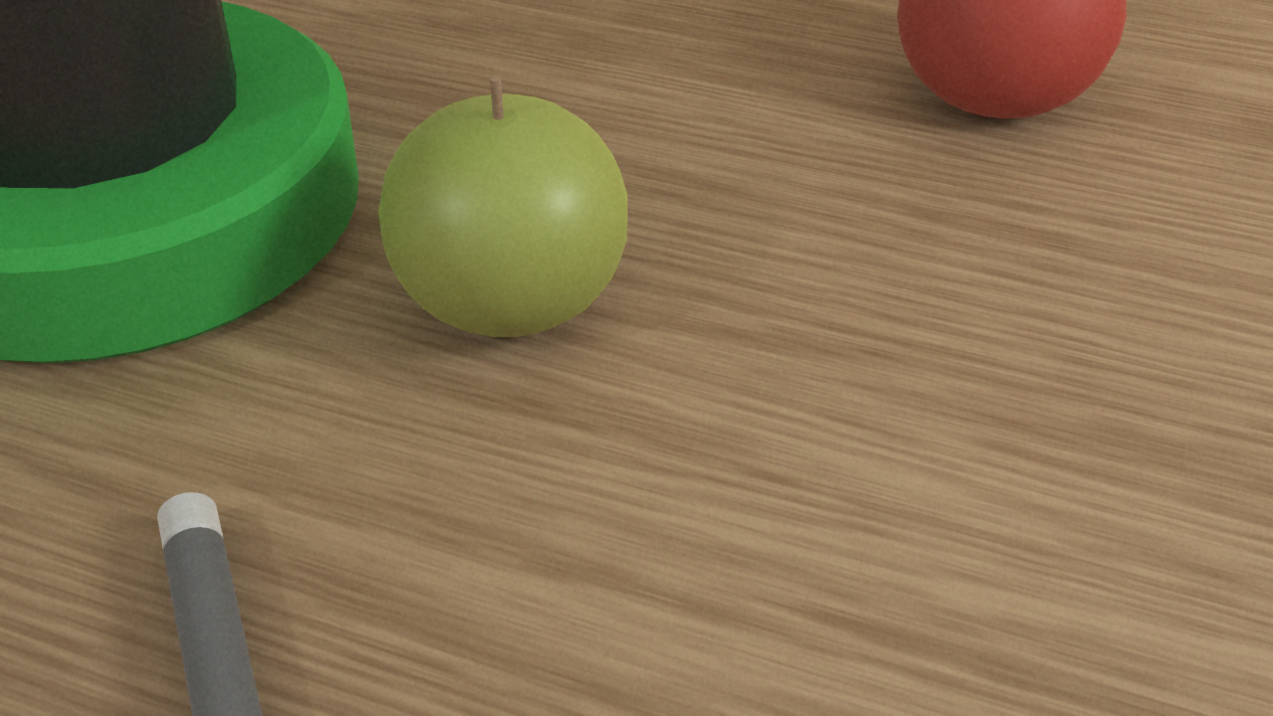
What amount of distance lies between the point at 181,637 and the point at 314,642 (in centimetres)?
2.6

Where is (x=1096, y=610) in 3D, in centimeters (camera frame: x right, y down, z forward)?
(9.5, 5.2, 29.6)

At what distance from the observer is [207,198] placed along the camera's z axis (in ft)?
1.136

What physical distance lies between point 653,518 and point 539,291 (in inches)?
2.35

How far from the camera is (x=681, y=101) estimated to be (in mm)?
449

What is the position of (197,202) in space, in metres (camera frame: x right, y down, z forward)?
(-0.106, -0.038, 0.345)

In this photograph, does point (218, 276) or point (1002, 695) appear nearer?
point (1002, 695)

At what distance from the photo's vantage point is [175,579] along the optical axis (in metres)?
0.288

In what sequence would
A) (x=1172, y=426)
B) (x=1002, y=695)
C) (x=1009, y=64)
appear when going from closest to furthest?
(x=1002, y=695) → (x=1172, y=426) → (x=1009, y=64)

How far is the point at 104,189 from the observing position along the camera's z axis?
0.349m

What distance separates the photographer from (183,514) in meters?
0.299

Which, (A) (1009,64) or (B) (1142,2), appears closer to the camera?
(A) (1009,64)

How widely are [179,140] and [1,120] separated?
4.1 centimetres

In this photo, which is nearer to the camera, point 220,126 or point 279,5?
point 220,126

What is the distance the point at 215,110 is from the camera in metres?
0.368

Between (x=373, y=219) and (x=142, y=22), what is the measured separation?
0.285 ft

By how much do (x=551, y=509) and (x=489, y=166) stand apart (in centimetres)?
7.9

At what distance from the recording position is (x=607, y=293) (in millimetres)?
375

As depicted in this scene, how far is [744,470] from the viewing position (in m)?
0.326

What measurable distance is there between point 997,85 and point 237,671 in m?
0.268

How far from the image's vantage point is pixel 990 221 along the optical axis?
0.401 metres

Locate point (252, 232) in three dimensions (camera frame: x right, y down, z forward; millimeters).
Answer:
(-94, -31, 352)

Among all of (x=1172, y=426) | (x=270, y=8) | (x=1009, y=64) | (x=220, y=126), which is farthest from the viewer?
(x=270, y=8)
